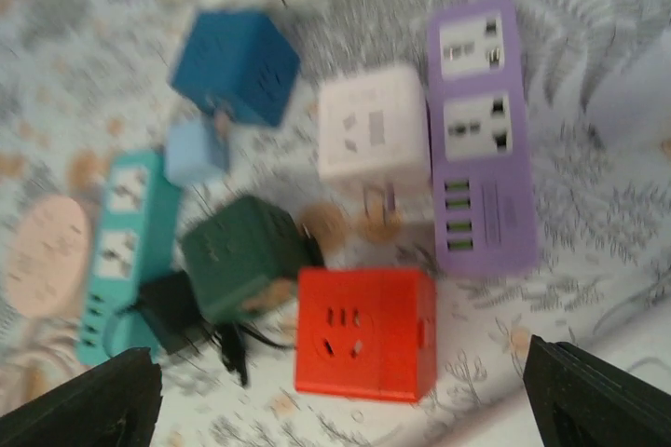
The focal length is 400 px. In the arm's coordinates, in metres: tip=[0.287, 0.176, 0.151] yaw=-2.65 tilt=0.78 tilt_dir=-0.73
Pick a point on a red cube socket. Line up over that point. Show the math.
Red cube socket: at (366, 317)
Where the gripper would land: (419, 357)
Gap right in the picture: about -0.021 m
Gap up in the picture: about 0.017 m
Picture right, in the arm's axes = (cos(yaw), sin(yaw)) = (cos(-2.65), sin(-2.65)) = (-0.882, -0.472)
Picture up, in the arm's axes = (-sin(yaw), cos(yaw)) = (0.472, -0.882)
Move = gap right * picture right + gap up * picture up = -0.021 * (-0.882, -0.472) + 0.017 * (0.472, -0.882) = (0.027, -0.005) m
Target = tip + move = (0.287, 0.176) + (0.027, -0.005) = (0.314, 0.171) m
Distance to move = sqrt(0.027^2 + (-0.005)^2) = 0.027 m
Lined up already (within 0.02 m)? 0.027 >= 0.02, so no
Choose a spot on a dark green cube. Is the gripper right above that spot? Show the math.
Dark green cube: at (246, 251)
Where the gripper would land: (419, 357)
Gap right in the picture: about -0.090 m
Gap up in the picture: about 0.054 m
Picture right, in the arm's axes = (cos(yaw), sin(yaw)) = (cos(-2.65), sin(-2.65)) = (-0.882, -0.472)
Picture up, in the arm's axes = (-sin(yaw), cos(yaw)) = (0.472, -0.882)
Move = gap right * picture right + gap up * picture up = -0.090 * (-0.882, -0.472) + 0.054 * (0.472, -0.882) = (0.105, -0.005) m
Target = tip + move = (0.287, 0.176) + (0.105, -0.005) = (0.392, 0.171) m
Distance to move = sqrt(0.105^2 + (-0.005)^2) = 0.105 m
Lined up (within 0.02 m)? 0.105 >= 0.02, so no
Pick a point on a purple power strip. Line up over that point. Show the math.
Purple power strip: at (485, 207)
Where the gripper would land: (419, 357)
Gap right in the picture: about 0.033 m
Gap up in the picture: about 0.072 m
Picture right, in the arm's axes = (cos(yaw), sin(yaw)) = (cos(-2.65), sin(-2.65)) = (-0.882, -0.472)
Picture up, in the arm's axes = (-sin(yaw), cos(yaw)) = (0.472, -0.882)
Move = gap right * picture right + gap up * picture up = 0.033 * (-0.882, -0.472) + 0.072 * (0.472, -0.882) = (0.005, -0.079) m
Target = tip + move = (0.287, 0.176) + (0.005, -0.079) = (0.292, 0.097) m
Distance to move = sqrt(0.005^2 + (-0.079)^2) = 0.079 m
Lined up already (within 0.02 m)? 0.079 >= 0.02, so no
